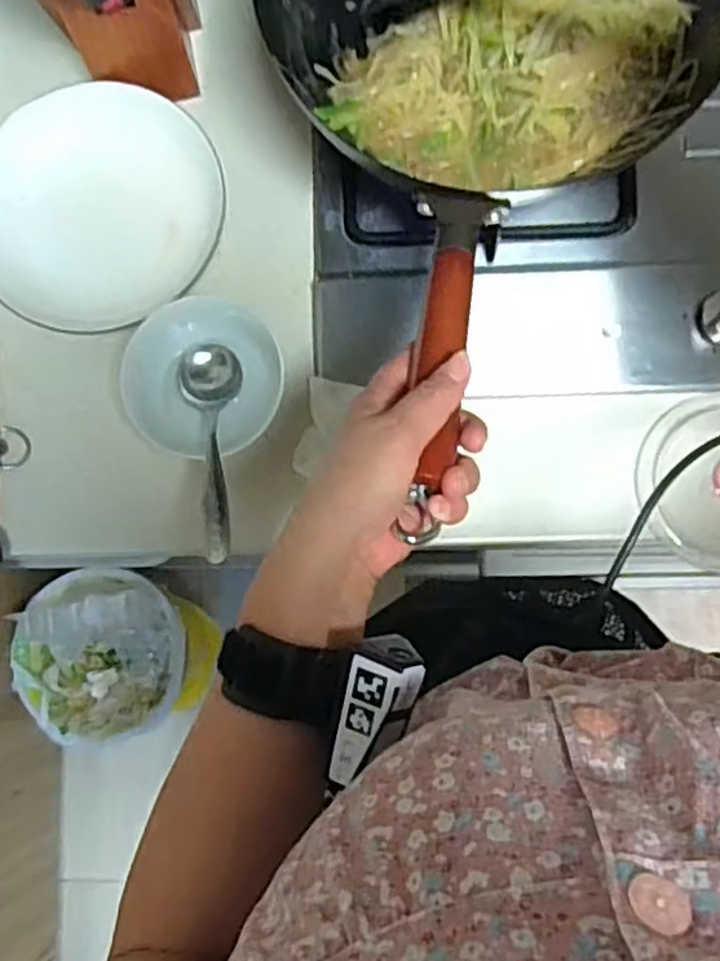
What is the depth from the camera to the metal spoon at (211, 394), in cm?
54.5
